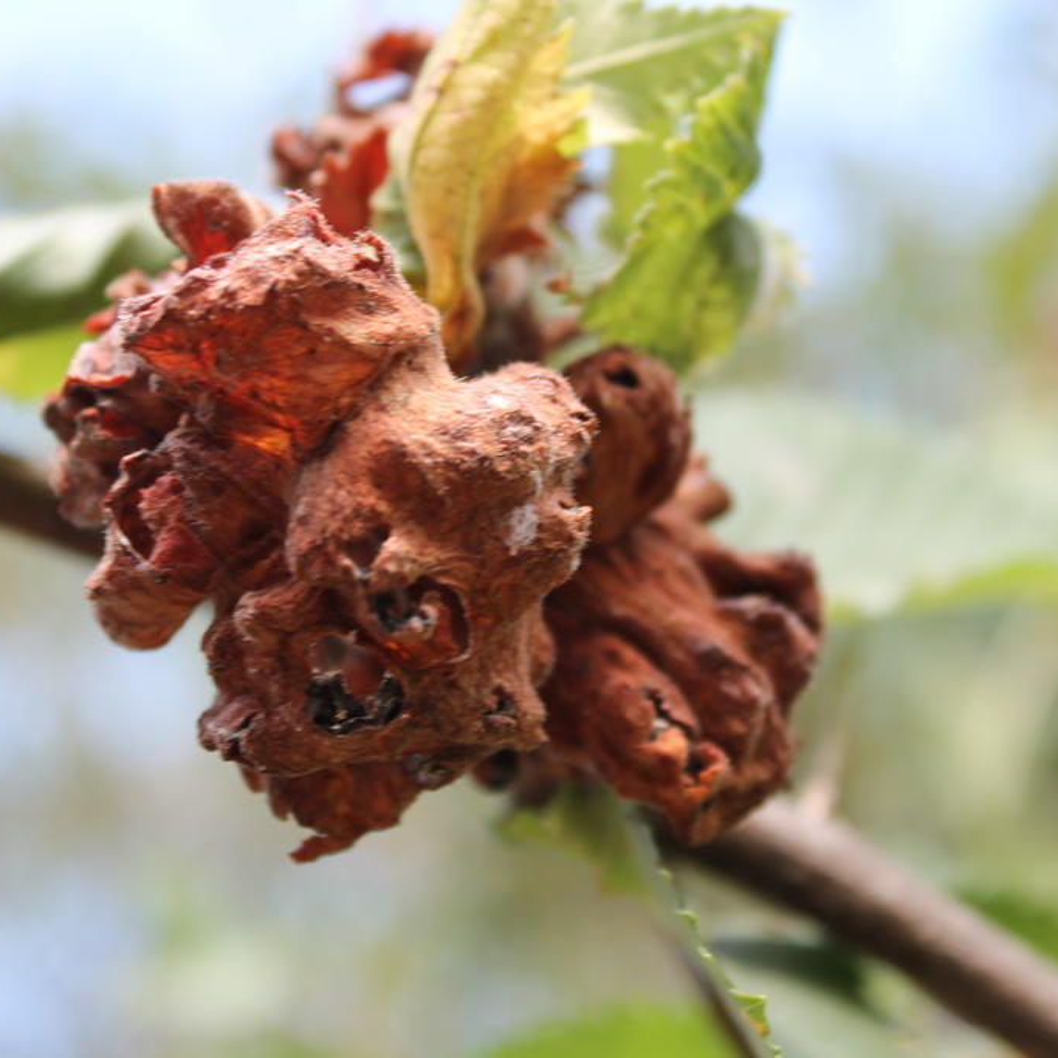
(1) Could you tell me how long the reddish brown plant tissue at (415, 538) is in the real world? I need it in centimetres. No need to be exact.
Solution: 4 cm
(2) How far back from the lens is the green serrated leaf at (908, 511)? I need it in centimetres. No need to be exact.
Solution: 18 cm
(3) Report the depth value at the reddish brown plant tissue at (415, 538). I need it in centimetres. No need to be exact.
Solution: 10 cm
